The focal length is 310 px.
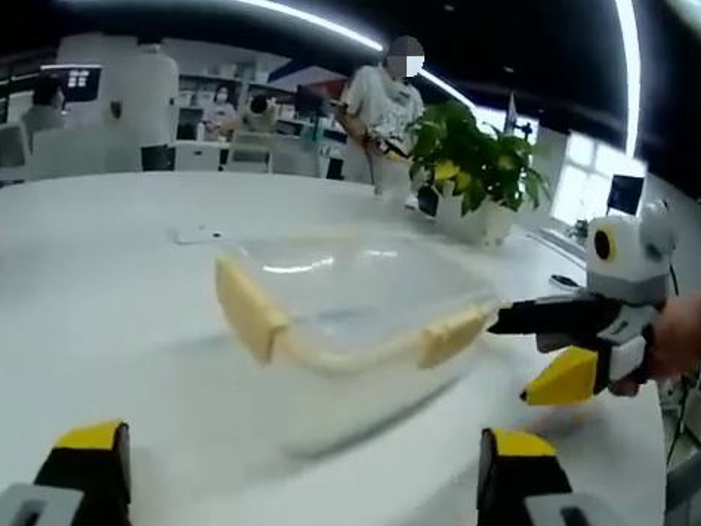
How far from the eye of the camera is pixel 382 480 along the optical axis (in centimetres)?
12.9

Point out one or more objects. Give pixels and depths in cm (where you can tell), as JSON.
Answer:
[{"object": "white counter", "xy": [31, 303]}, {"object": "potted plant", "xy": [478, 170], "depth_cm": 63.6}, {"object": "yellow latch", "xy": [250, 309], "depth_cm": 12.1}, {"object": "clear plastic food container", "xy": [349, 311]}]

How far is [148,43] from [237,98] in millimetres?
3170

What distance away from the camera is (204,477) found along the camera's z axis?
10.5 cm

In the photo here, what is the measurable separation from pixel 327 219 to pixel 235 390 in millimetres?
449

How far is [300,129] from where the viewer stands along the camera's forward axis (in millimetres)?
4514

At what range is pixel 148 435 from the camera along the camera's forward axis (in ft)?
0.372

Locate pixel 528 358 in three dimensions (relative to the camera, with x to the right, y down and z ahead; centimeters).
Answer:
(18.9, 9.4, 27.8)

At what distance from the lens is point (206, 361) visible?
0.176 m

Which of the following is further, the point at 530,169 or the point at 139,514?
the point at 530,169

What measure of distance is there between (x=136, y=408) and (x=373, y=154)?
1.359 m

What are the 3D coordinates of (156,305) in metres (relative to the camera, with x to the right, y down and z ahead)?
(-0.154, 0.032, 0.213)

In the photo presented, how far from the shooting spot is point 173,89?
1750 millimetres

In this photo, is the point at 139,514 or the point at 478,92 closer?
the point at 139,514

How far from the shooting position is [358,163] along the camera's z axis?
149.3 cm

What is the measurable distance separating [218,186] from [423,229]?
1.606 ft

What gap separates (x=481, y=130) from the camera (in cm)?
63.6

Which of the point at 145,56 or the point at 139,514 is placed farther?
the point at 145,56
